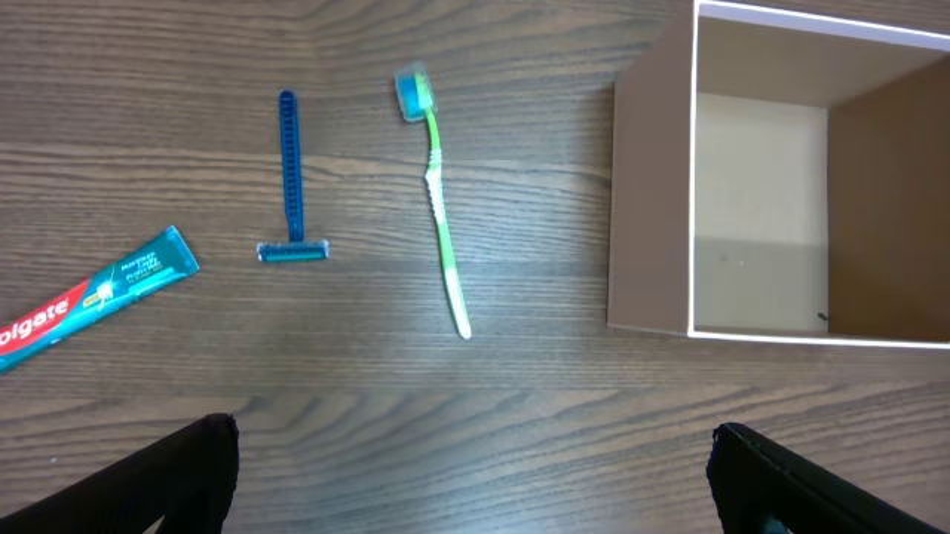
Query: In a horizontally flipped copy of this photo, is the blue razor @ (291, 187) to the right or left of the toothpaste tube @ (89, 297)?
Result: left
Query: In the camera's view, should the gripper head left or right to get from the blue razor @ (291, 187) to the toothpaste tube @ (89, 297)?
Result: left
